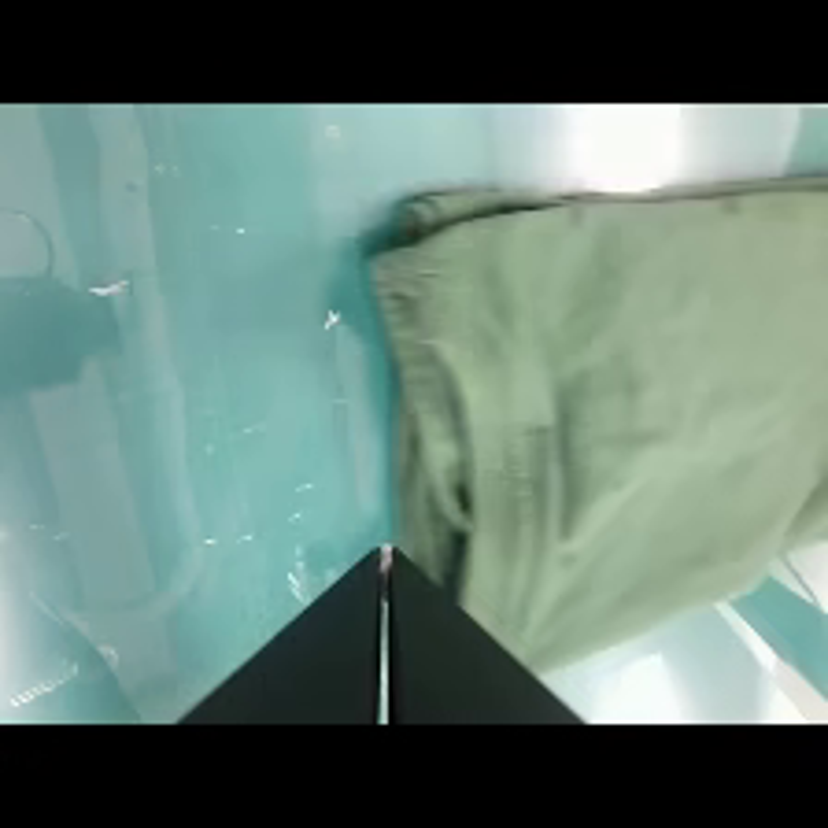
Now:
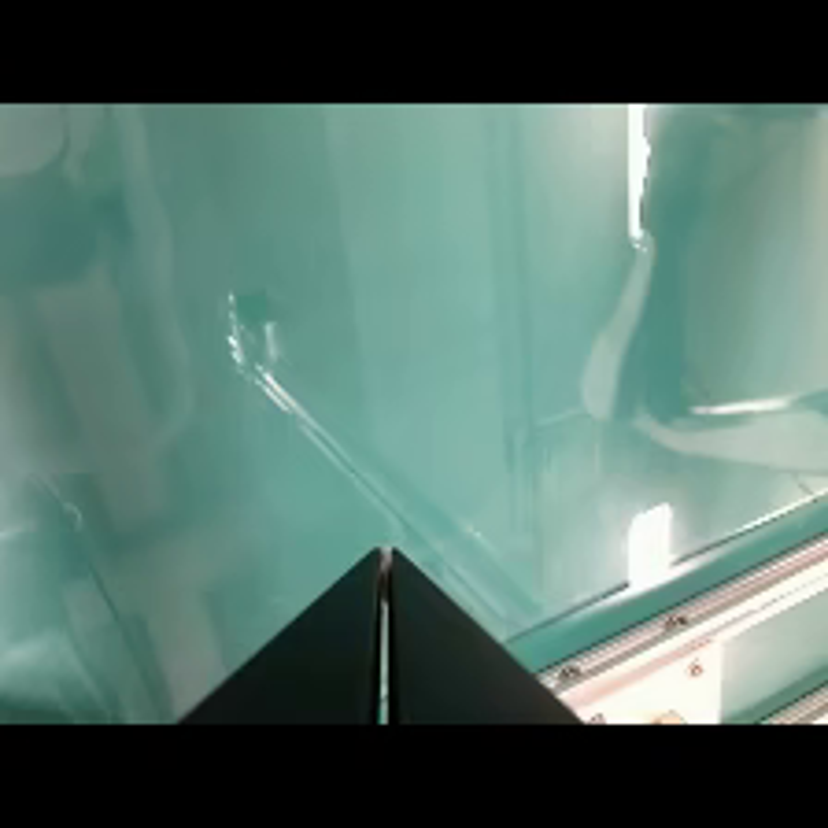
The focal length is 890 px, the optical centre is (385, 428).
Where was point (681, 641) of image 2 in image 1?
out of view
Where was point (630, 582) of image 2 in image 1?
out of view
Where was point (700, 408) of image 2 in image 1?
out of view
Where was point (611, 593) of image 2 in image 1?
out of view
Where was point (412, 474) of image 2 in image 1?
out of view
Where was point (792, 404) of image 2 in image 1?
out of view
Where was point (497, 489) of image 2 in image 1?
out of view
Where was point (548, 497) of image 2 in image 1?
out of view
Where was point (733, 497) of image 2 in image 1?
out of view
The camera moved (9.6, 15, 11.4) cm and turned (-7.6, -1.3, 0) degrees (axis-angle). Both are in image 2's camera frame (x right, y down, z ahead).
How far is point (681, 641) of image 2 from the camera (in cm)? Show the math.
In image 1: out of view, so can't triangulate
Estimated depth ≈ 48.0 cm
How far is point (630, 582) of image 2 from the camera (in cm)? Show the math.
In image 1: out of view, so can't triangulate
Estimated depth ≈ 45.2 cm
